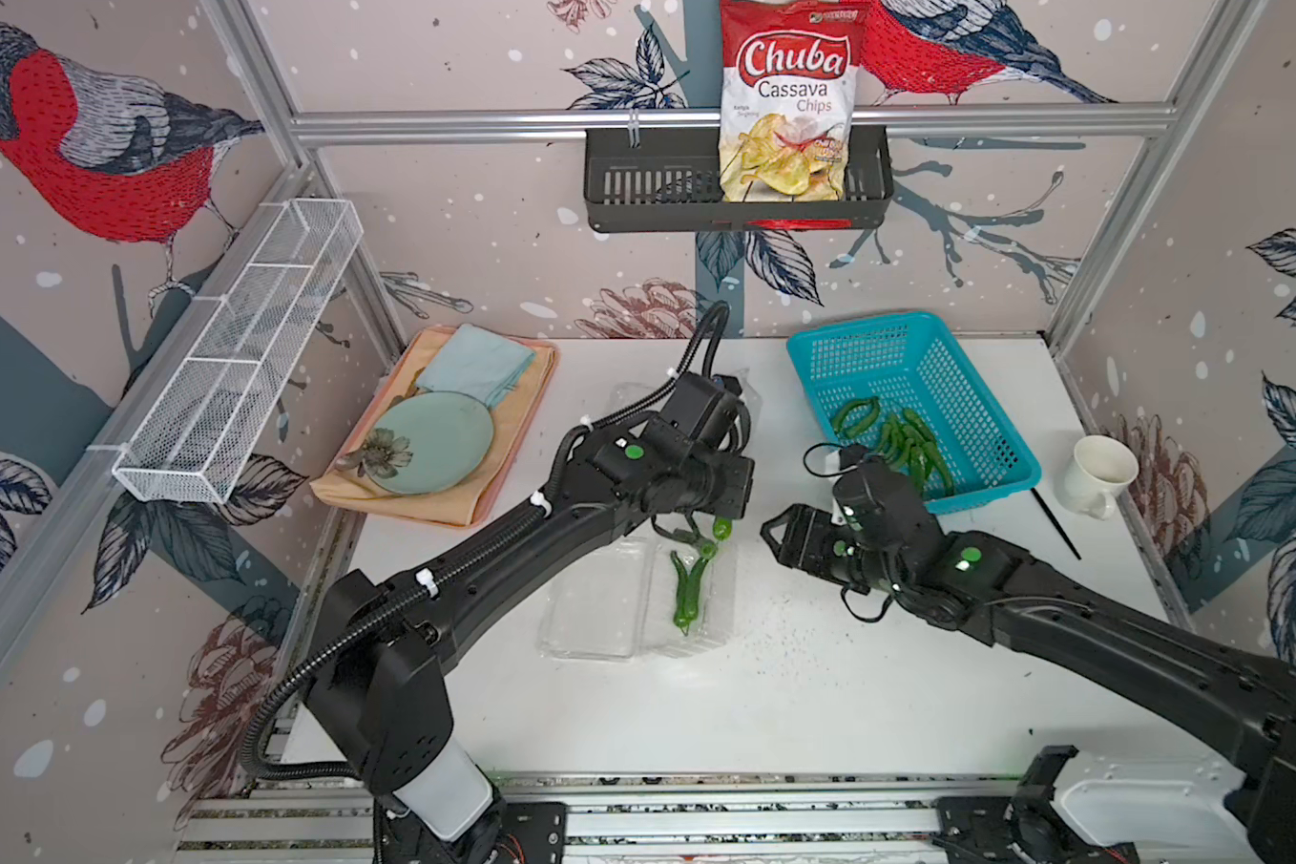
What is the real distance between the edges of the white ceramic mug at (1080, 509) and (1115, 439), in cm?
11.1
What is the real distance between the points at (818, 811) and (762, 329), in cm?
75.7
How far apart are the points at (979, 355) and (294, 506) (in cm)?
111.3
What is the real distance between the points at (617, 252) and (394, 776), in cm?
85.1
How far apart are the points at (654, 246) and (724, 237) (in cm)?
11.6
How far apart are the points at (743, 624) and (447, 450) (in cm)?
52.3
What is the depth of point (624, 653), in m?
0.88
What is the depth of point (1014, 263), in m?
1.16
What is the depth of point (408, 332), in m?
1.24
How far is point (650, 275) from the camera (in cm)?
117.6
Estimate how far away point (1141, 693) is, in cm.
47.8
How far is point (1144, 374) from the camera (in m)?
1.09
